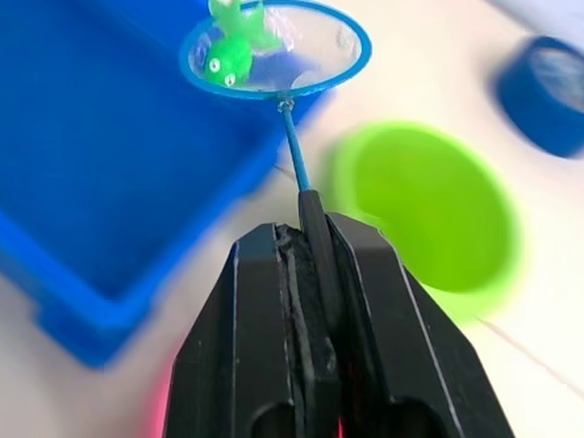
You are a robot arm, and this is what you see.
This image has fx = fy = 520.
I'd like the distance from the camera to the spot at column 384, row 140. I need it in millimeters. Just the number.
301
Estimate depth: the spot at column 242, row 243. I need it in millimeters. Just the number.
79
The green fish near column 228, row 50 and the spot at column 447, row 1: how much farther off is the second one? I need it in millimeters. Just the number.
364
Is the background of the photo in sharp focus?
No, the background is blurry.
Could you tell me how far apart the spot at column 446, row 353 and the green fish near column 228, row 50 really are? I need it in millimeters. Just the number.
170
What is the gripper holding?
a small net's handle
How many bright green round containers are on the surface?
There is one bright green round container.
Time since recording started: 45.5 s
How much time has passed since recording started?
45.5 s
